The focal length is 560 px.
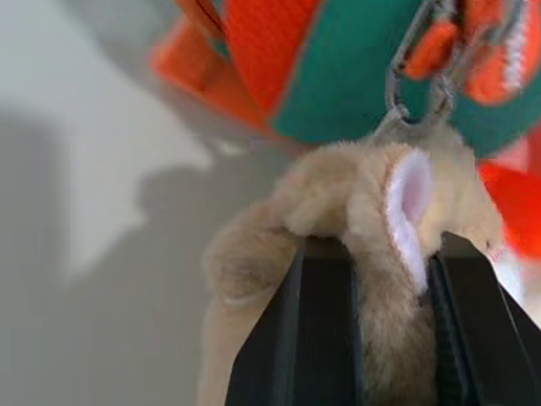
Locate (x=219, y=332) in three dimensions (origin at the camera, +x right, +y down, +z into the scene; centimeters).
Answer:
(-0.9, 2.4, 10.3)

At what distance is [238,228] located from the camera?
0.344 feet

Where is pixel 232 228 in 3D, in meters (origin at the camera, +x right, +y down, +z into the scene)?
(-0.007, 0.005, 0.106)

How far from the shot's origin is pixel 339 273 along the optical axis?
0.070 meters

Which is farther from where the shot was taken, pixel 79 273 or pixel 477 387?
pixel 79 273

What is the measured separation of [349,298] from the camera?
66 mm

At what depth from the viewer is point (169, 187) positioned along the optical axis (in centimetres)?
16.7

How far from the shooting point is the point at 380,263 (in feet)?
0.235

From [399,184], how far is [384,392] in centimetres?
2.7

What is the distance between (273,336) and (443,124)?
0.056 m

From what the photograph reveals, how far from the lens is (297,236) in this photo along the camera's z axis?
86 millimetres

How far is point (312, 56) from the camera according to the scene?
0.108m

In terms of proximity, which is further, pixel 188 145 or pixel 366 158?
pixel 188 145

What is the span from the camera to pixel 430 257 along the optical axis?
0.075 m

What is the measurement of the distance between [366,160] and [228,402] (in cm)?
3.6
